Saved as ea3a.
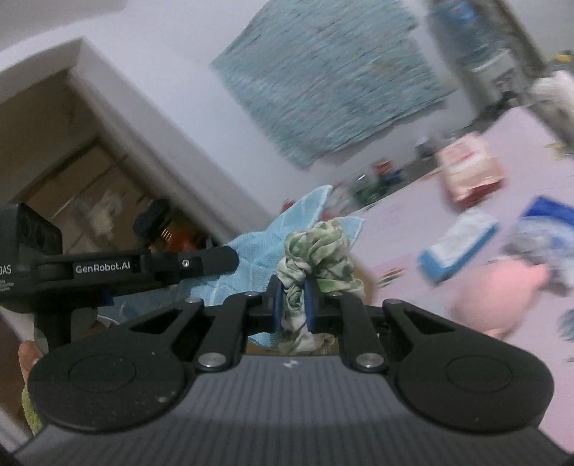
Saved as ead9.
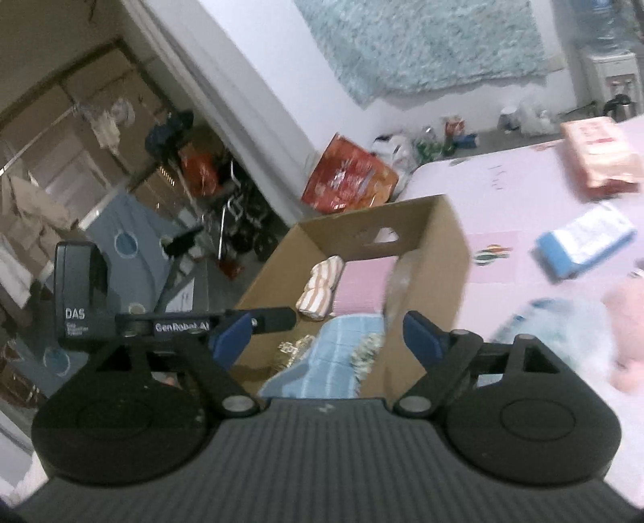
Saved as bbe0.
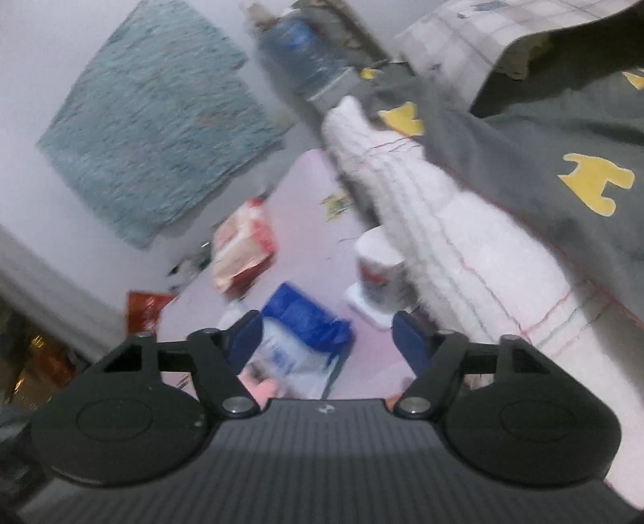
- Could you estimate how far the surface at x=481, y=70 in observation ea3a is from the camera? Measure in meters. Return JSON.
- {"estimate_m": 0.95}
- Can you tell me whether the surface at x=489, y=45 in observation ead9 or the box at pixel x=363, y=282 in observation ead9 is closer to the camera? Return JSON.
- {"estimate": "box at pixel x=363, y=282 in observation ead9"}
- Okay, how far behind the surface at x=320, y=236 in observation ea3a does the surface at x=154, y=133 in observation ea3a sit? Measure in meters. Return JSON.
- {"estimate_m": 1.56}
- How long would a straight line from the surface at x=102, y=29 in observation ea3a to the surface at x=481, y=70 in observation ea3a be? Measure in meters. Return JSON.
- {"estimate_m": 2.85}
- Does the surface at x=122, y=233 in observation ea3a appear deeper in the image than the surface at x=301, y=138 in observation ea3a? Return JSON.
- {"estimate": true}
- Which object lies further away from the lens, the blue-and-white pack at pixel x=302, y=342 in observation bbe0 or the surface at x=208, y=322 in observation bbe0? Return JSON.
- {"estimate": "surface at x=208, y=322 in observation bbe0"}
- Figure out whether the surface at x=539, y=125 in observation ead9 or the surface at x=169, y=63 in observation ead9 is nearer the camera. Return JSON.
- {"estimate": "surface at x=539, y=125 in observation ead9"}
